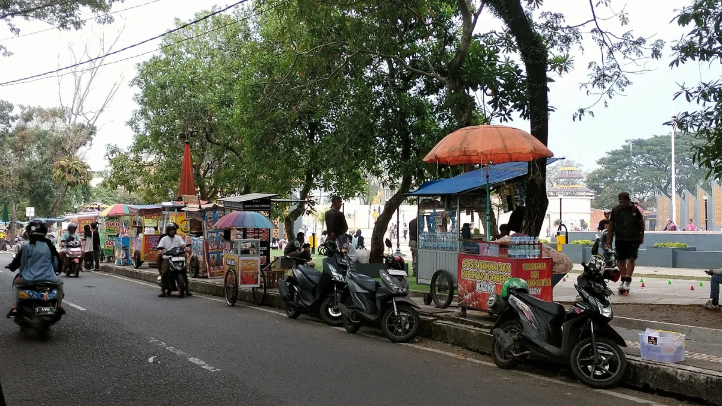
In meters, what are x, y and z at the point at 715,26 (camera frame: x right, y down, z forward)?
(5.01, -2.50, 9.18)

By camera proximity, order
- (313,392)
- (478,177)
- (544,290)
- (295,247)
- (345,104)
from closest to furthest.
(313,392) < (544,290) < (478,177) < (295,247) < (345,104)

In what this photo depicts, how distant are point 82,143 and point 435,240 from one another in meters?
42.6

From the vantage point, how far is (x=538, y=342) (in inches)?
264

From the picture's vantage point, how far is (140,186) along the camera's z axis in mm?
34375

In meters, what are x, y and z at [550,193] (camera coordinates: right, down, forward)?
(22.89, -1.16, 78.44)

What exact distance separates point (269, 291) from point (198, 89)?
17.0 metres

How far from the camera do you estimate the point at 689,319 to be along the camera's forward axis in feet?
28.9

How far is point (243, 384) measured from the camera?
616cm

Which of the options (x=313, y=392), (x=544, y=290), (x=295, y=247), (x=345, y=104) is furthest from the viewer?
(x=345, y=104)

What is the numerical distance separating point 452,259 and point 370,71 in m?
7.88

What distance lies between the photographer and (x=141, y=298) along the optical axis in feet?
45.2

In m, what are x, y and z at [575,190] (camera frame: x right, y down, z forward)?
(24.26, -1.43, 73.56)

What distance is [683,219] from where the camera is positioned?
4331cm

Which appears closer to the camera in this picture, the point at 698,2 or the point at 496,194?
the point at 698,2

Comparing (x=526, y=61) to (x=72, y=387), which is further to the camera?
(x=526, y=61)

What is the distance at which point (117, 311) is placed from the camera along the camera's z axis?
37.4 ft

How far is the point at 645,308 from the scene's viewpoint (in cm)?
988

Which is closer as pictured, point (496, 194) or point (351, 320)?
point (351, 320)

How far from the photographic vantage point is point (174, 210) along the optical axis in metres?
20.5

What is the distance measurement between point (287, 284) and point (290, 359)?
3681 millimetres

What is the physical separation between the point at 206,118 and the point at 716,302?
22.4 m

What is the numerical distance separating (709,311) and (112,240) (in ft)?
75.0
